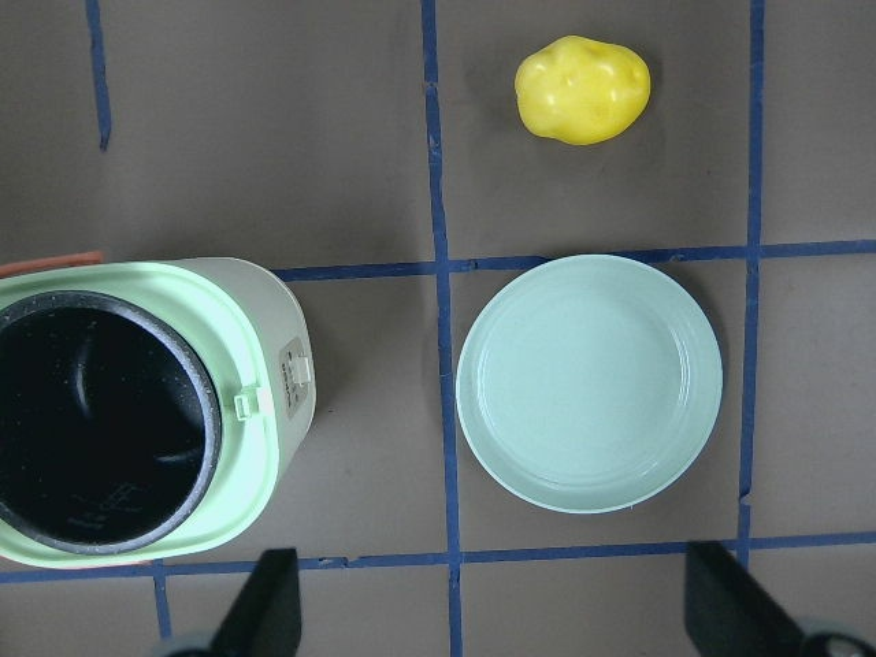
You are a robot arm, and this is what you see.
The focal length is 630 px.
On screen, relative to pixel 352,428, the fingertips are lower.
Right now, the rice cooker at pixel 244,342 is 8.5 inches from the gripper tips.
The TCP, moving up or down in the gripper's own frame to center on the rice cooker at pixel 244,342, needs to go 1.4 inches up.
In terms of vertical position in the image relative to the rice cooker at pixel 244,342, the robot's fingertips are further down.
